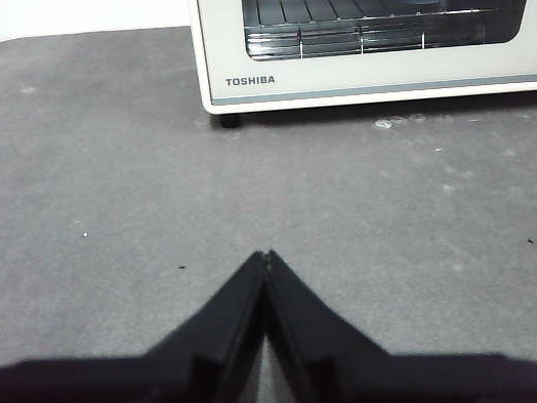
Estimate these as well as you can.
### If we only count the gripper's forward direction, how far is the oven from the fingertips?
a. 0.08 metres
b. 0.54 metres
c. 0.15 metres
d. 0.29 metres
d

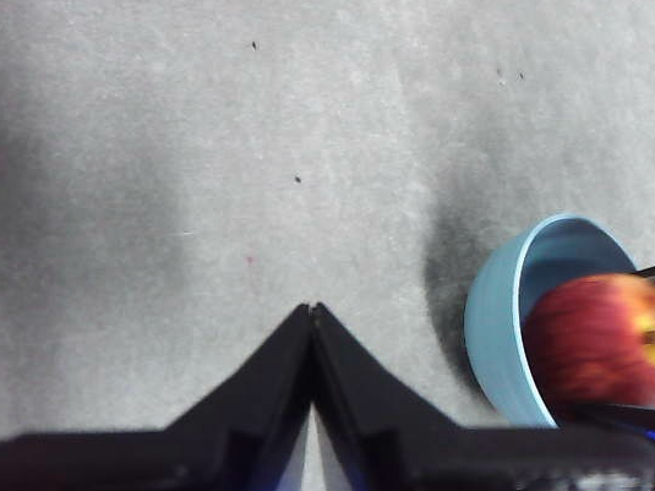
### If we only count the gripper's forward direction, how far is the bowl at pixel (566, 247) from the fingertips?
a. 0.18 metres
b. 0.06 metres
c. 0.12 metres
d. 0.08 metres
a

